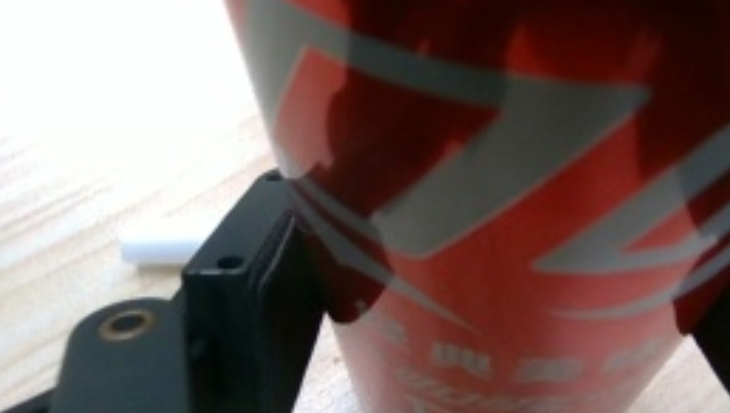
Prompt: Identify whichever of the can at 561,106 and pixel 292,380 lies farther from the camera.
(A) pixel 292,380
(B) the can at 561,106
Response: (A)

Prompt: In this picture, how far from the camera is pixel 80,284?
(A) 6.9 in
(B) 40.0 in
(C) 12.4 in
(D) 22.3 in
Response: (A)

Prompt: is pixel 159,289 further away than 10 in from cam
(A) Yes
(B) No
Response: (B)

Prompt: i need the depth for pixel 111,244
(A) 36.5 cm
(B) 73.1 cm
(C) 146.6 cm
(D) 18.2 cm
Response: (D)

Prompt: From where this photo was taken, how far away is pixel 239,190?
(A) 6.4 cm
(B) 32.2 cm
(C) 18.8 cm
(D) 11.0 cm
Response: (C)

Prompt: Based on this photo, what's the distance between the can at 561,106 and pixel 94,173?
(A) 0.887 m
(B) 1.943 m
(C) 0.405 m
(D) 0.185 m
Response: (D)

